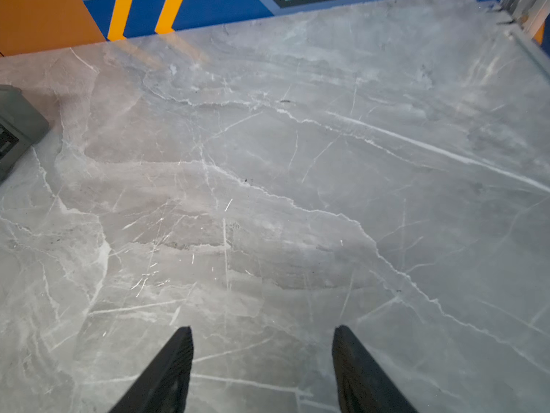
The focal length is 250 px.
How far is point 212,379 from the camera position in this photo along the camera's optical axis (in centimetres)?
14.5

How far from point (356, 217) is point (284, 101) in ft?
0.455

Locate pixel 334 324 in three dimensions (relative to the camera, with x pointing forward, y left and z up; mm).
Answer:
(152, -35, -66)

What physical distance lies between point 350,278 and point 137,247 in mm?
160

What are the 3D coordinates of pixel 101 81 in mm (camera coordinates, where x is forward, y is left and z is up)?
(316, 235, 158)

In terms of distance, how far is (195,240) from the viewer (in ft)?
0.618

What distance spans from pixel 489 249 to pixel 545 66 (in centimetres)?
19.9

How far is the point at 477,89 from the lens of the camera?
23.1cm

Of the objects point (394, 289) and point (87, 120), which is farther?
point (87, 120)

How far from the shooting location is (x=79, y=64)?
0.347m

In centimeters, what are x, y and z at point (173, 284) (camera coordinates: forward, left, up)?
(17.4, 7.3, -5.2)

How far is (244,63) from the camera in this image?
0.971 ft

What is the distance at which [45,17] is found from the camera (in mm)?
347

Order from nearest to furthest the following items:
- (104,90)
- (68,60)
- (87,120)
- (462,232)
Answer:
1. (462,232)
2. (87,120)
3. (104,90)
4. (68,60)

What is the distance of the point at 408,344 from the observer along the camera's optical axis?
0.472 ft

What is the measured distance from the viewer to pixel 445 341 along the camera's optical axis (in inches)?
5.62

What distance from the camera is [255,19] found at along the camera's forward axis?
346 mm

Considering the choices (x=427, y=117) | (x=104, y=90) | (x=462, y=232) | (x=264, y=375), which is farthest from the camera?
(x=104, y=90)

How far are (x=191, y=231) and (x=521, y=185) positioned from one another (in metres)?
0.242

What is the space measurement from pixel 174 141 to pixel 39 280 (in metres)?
0.154

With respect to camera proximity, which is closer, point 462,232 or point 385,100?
point 462,232

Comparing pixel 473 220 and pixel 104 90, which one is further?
pixel 104 90

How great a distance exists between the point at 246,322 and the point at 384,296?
0.285ft
